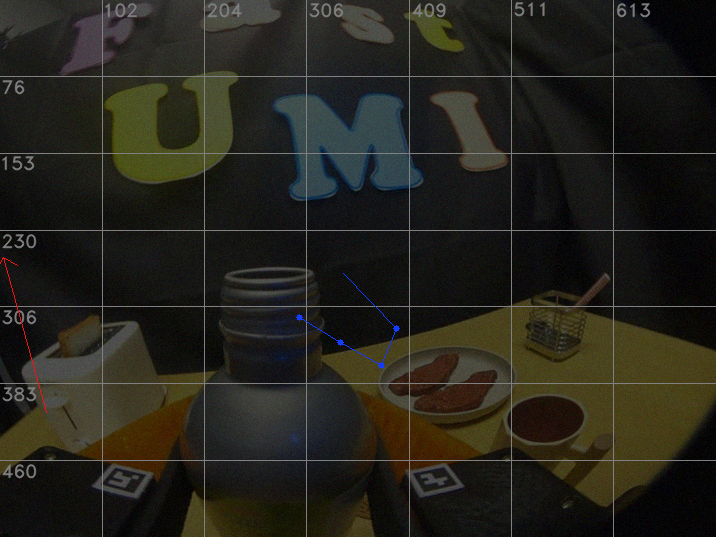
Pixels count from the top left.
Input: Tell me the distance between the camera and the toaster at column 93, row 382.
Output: roughly 23.7 cm
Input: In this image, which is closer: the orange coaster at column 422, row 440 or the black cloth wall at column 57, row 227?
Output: the orange coaster
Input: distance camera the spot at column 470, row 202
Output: roughly 81.1 cm
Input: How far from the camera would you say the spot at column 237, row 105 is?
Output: roughly 59.5 cm
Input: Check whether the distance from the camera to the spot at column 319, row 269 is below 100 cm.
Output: yes
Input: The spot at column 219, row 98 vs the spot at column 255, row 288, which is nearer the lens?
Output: the spot at column 255, row 288
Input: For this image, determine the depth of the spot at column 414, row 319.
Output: roughly 76.5 cm
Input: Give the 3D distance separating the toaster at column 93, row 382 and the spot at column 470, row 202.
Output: roughly 87.9 cm
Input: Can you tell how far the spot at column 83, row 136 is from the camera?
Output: roughly 46.0 cm
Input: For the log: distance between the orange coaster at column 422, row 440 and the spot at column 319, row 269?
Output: roughly 59.0 cm
